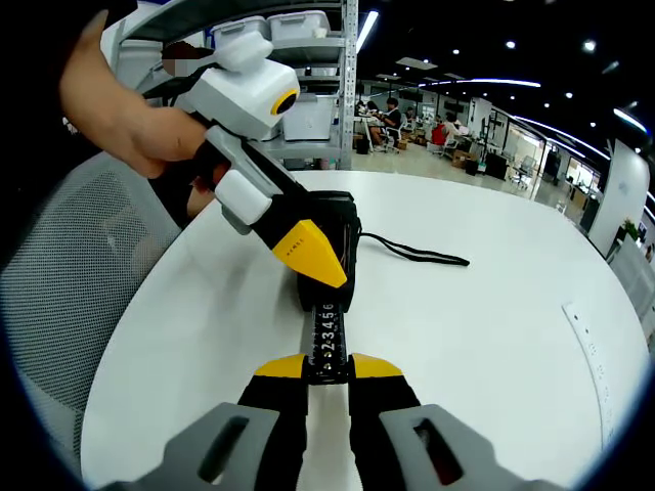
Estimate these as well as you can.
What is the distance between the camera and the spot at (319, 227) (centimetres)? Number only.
17.1

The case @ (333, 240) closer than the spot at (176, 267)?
Yes

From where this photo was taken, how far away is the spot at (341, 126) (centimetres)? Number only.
84.6

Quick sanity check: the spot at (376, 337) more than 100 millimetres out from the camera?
Yes

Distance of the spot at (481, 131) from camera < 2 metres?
No

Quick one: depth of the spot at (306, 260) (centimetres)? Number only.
15.9

